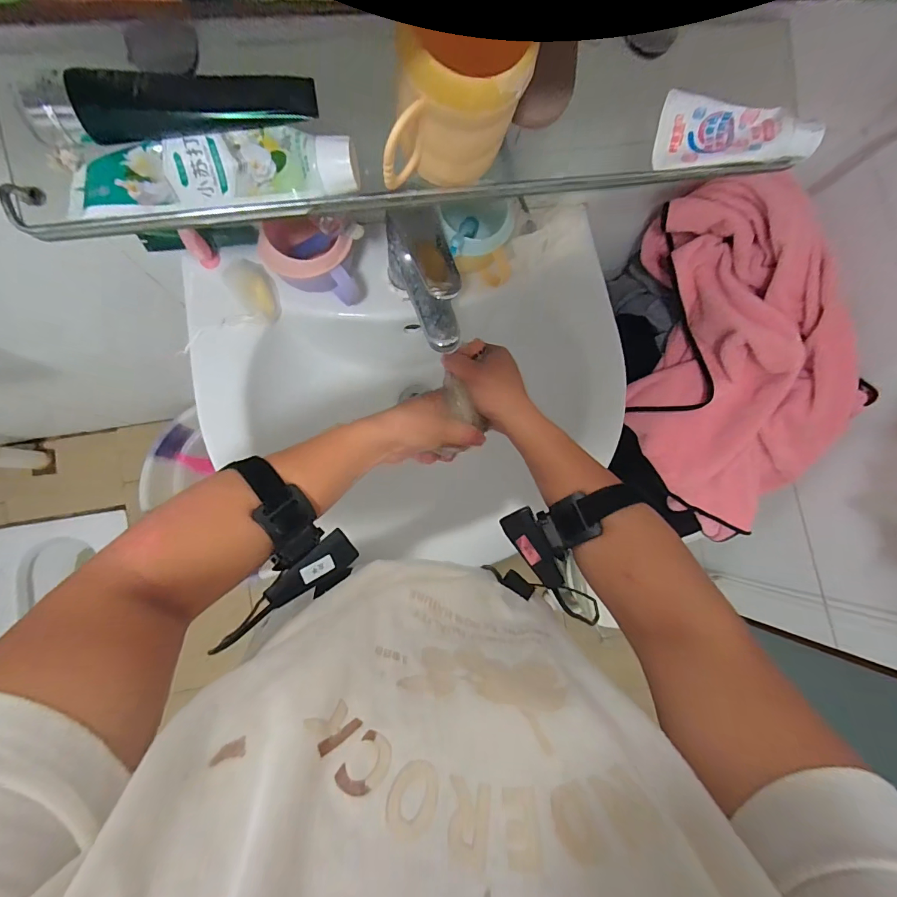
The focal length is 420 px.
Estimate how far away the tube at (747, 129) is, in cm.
33.5
